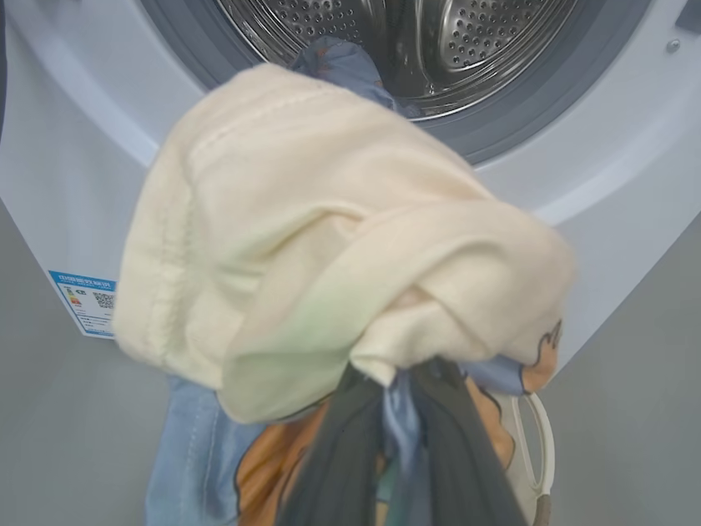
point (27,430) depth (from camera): 44.1 cm
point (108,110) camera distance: 30.6 cm
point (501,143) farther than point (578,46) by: 5.3 cm
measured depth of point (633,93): 25.3 cm
